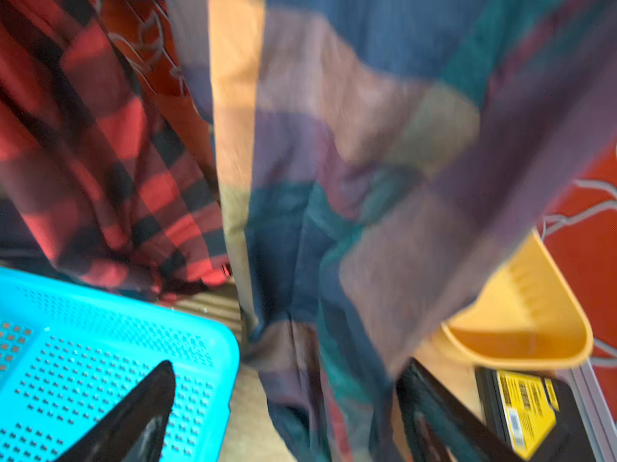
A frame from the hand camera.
1. Camera-to-spot at (x=326, y=88) range? Report lengths in inches. Answer in JSON.
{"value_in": 6.1}
2. Camera-to-spot at (x=367, y=177) range? Report lengths in inches. Answer in JSON.
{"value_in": 7.1}
3. Camera-to-spot at (x=163, y=331) range? Report lengths in inches. Answer in JSON.
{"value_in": 11.0}
4. Camera-to-spot at (x=19, y=375) range? Report lengths in inches. Answer in JSON.
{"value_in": 12.4}
5. Camera-to-spot at (x=289, y=328) range? Report lengths in inches. Answer in JSON.
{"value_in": 12.4}
6. Camera-to-spot at (x=584, y=443) range? Report lengths in inches. Answer in JSON.
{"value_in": 11.7}
7. What's the depth of the spot at (x=502, y=354) in this frame? Report lengths in inches. Answer in JSON.
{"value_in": 13.4}
8. how far between the spot at (x=502, y=354) and the spot at (x=367, y=177)
Report lengths in inches. Answer in JSON.
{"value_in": 12.1}
